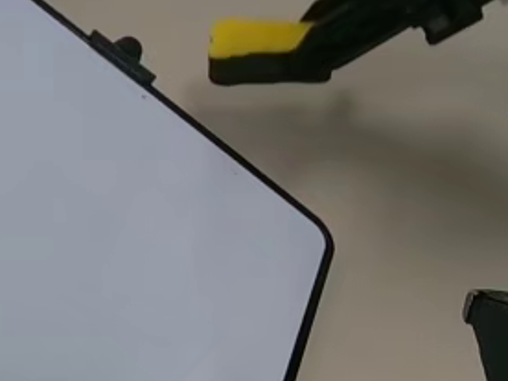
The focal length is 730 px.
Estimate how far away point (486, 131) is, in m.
0.383
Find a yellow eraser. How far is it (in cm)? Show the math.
Pixel: (238, 37)
Endpoints: (212, 38), (302, 38)
Size in the image = 302 - 212 = 90 px
Real size ~ 5.1 cm
Distance from the camera = focal length * real size / size in the image = 730 * 5.1 / 90 = 41.4 cm
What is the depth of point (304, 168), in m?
0.370
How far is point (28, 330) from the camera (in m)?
0.214
